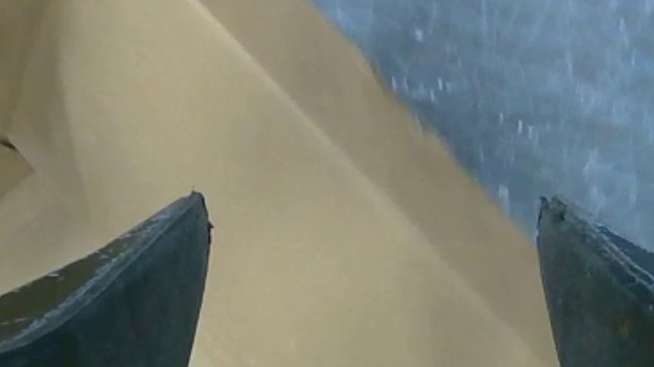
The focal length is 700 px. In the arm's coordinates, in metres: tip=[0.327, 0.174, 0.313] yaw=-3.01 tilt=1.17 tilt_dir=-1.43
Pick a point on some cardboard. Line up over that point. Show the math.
Cardboard: pixel (373, 366)
Spot straight below the gripper: (377, 264)
Error right in the image ~ -0.003 m
Error up in the image ~ -0.037 m
Image right, in the arm's axes = (cos(yaw), sin(yaw)) = (cos(-3.01), sin(-3.01)) = (-0.991, -0.131)
Image up, in the arm's axes = (-sin(yaw), cos(yaw)) = (0.131, -0.991)
Move = error right * image right + error up * image up = -0.003 * (-0.991, -0.131) + (-0.037) * (0.131, -0.991) = (-0.002, 0.037) m
New position = tip + move = (0.327, 0.174) + (-0.002, 0.037) = (0.325, 0.211) m
Length of the move = sqrt((-0.002)**2 + 0.037**2) = 0.037 m
Lined up already (within 0.02 m)? 0.037 >= 0.02, so no
